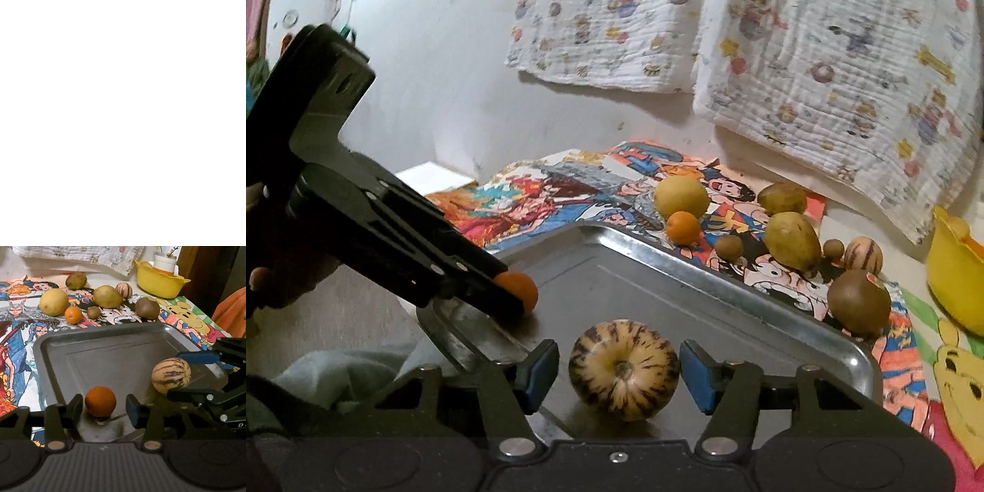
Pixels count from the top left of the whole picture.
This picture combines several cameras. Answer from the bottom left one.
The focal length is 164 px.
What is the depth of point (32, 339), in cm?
24.1
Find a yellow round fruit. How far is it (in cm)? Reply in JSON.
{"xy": [53, 302], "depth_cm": 28.4}
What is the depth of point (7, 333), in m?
0.231
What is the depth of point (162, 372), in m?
0.187
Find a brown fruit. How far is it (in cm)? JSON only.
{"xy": [147, 308], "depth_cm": 36.2}
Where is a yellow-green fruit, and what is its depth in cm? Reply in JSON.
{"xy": [107, 296], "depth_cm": 35.3}
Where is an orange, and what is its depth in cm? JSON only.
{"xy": [100, 401], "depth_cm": 15.4}
